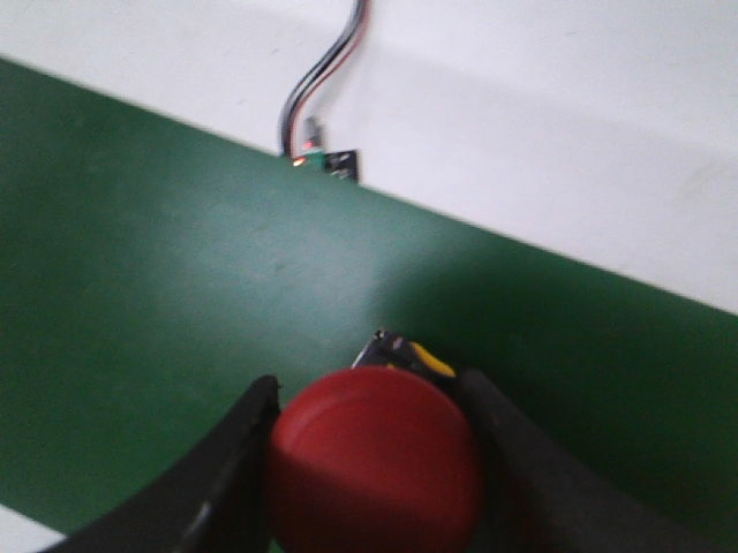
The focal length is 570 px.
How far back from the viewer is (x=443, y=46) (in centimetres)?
26.7

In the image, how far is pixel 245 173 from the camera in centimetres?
20.1

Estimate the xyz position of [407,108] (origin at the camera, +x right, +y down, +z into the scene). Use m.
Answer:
(0.020, -0.072, 0.265)

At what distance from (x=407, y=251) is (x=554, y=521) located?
133mm

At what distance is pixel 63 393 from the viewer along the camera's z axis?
20.4 centimetres

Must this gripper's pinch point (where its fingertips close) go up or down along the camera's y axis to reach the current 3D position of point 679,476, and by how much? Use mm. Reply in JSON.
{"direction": "down", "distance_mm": 35}

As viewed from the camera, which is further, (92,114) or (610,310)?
(92,114)

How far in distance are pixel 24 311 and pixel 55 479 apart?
0.061 meters

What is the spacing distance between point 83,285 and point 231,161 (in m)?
0.069

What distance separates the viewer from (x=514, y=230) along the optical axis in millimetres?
255

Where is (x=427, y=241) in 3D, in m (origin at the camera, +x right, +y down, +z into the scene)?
(0.021, -0.007, 0.193)

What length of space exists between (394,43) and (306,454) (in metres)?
0.227

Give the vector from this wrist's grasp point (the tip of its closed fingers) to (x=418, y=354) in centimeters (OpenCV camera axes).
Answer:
(1.3, -0.5, 5.2)

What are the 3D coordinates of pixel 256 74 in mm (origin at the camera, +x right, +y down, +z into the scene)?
(-52, -90, 272)

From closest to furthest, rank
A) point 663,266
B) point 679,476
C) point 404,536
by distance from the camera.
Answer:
point 404,536, point 679,476, point 663,266

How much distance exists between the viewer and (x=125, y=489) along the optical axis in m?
0.199

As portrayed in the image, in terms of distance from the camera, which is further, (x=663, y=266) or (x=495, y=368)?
(x=663, y=266)

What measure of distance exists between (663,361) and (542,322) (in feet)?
0.128

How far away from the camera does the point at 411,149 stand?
0.263 meters

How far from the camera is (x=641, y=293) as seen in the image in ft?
0.605

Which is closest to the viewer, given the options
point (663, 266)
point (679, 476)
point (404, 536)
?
point (404, 536)

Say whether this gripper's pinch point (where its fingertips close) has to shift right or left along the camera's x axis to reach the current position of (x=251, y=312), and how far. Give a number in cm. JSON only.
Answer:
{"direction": "left", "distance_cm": 4.3}

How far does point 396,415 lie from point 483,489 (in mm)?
18

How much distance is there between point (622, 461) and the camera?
0.601 ft

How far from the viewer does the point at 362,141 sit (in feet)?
0.871

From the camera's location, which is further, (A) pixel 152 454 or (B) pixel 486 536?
(A) pixel 152 454

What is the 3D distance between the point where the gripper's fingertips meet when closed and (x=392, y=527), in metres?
0.035
